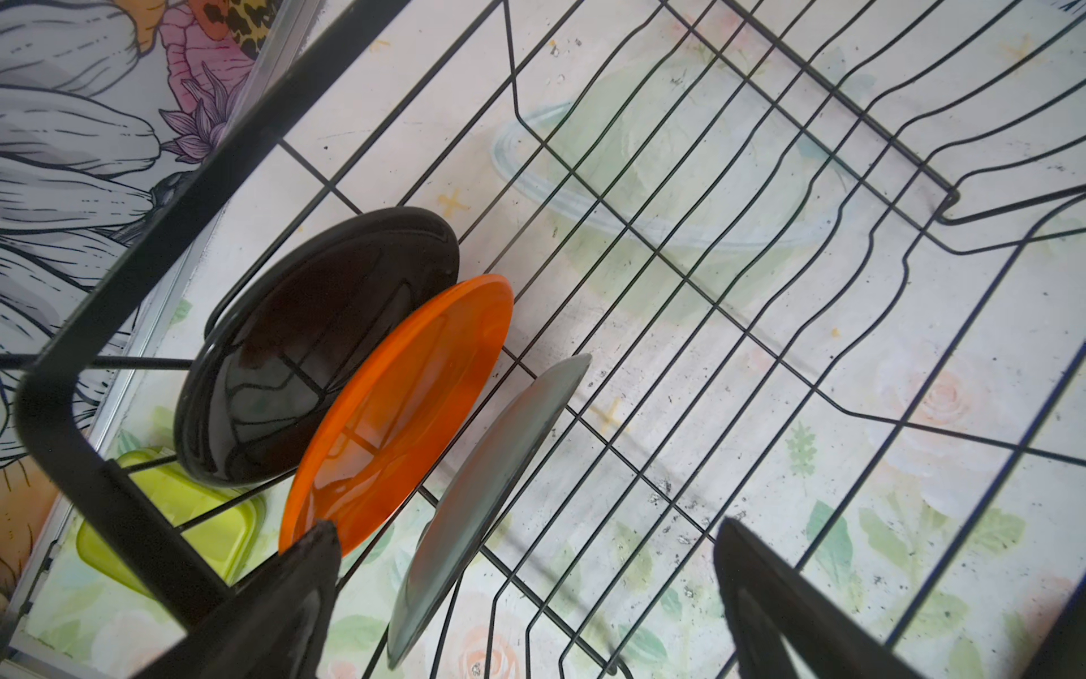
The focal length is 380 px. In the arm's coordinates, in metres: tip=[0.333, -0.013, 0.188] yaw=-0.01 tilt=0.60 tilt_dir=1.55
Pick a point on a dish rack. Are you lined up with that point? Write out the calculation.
Dish rack: pixel (752, 48)
Going straight down, the gripper lands at: (522, 440)
Error right in the picture ~ 0.177 m
Error up in the picture ~ 0.275 m
Picture right, in the arm's axes = (cos(yaw), sin(yaw)) = (cos(-0.01), sin(-0.01)) = (1.000, -0.010)
Picture up, in the arm's axes = (-sin(yaw), cos(yaw)) = (0.010, 1.000)
Move = error right * picture right + error up * picture up = 0.177 * (1.000, -0.010) + 0.275 * (0.010, 1.000) = (0.180, 0.273) m
Target = tip + move = (0.333, -0.013) + (0.180, 0.273) = (0.513, 0.260) m
Distance to move = sqrt(0.180**2 + 0.273**2) = 0.327 m
Lined up (within 0.02 m)? 0.327 >= 0.02, so no
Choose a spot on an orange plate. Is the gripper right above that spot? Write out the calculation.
Orange plate: pixel (443, 383)
Going straight down, the gripper lands at: (522, 440)
Error right in the picture ~ -0.050 m
Error up in the picture ~ 0.037 m
Picture right, in the arm's axes = (cos(yaw), sin(yaw)) = (cos(-0.01), sin(-0.01)) = (1.000, -0.010)
Picture up, in the arm's axes = (-sin(yaw), cos(yaw)) = (0.010, 1.000)
Move = error right * picture right + error up * picture up = -0.050 * (1.000, -0.010) + 0.037 * (0.010, 1.000) = (-0.050, 0.037) m
Target = tip + move = (0.333, -0.013) + (-0.050, 0.037) = (0.283, 0.024) m
Distance to move = sqrt((-0.050)**2 + 0.037**2) = 0.062 m
Lined up (within 0.02 m)? 0.062 >= 0.02, so no
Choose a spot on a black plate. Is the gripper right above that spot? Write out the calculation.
Black plate: pixel (356, 265)
Going straight down, the gripper lands at: (522, 440)
Error right in the picture ~ -0.069 m
Error up in the picture ~ 0.082 m
Picture right, in the arm's axes = (cos(yaw), sin(yaw)) = (cos(-0.01), sin(-0.01)) = (1.000, -0.010)
Picture up, in the arm's axes = (-sin(yaw), cos(yaw)) = (0.010, 1.000)
Move = error right * picture right + error up * picture up = -0.069 * (1.000, -0.010) + 0.082 * (0.010, 1.000) = (-0.068, 0.083) m
Target = tip + move = (0.333, -0.013) + (-0.068, 0.083) = (0.265, 0.070) m
Distance to move = sqrt((-0.068)**2 + 0.083**2) = 0.107 m
Lined up (within 0.02 m)? 0.107 >= 0.02, so no
